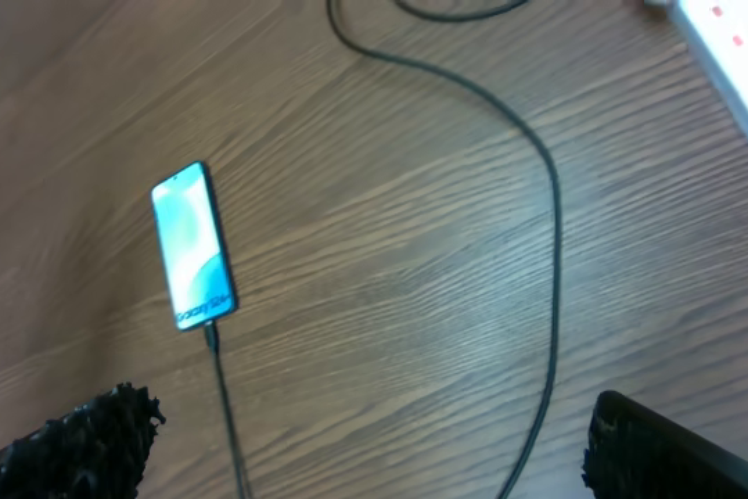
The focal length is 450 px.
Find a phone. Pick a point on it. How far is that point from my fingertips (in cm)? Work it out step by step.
Where the fingertips would meet: at (373, 413), depth ~ 9.5 cm
Phone: at (186, 212), depth ~ 45.0 cm
Forward = object depth - fingertip depth = 45.0 - 9.5 = 35.5 cm
Right of the fingertips ~ -18.9 cm
Down from the fingertips ~ -7.0 cm
Distance = sqrt(forward**2 + right**2 + down**2) = sqrt(35.5**2 + (-18.9)**2 + (-7.0)**2) = 40.8 cm
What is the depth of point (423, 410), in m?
0.343
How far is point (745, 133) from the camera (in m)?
0.276
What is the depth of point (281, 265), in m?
0.409
